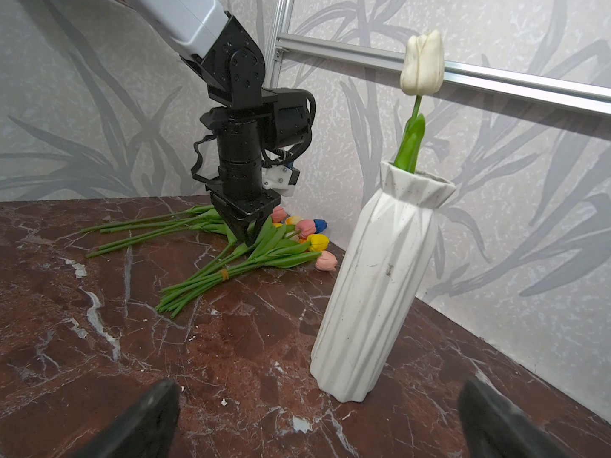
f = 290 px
Question: In OpenGL-style texture coordinates with v = 0 at the bottom of the image, which has the smaller v, the white ribbed vase near (x=392, y=241) or the white tulip near (x=424, y=65)?
Answer: the white ribbed vase

Question: If you stood in front of the camera looking at it, would the white tulip near (x=424, y=65) be on your left?
Answer: yes

Question: In pixel coordinates where y counts downward from the top row, which of the white tulip near (x=424, y=65) or the white ribbed vase near (x=392, y=241) has the larger y value?
Answer: the white ribbed vase

